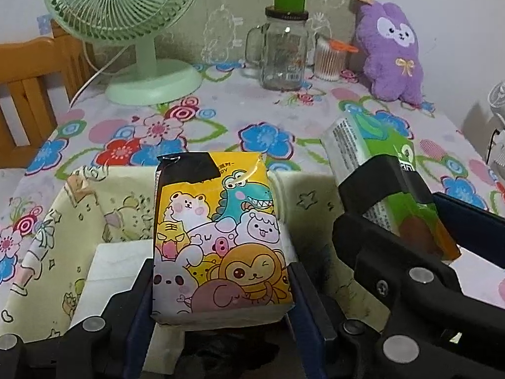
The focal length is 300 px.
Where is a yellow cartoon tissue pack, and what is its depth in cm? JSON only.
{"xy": [221, 263], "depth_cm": 10.5}
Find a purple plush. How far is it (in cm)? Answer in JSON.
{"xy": [386, 35], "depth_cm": 45.7}
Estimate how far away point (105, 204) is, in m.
0.21
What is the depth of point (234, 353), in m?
0.14
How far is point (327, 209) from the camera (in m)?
0.20
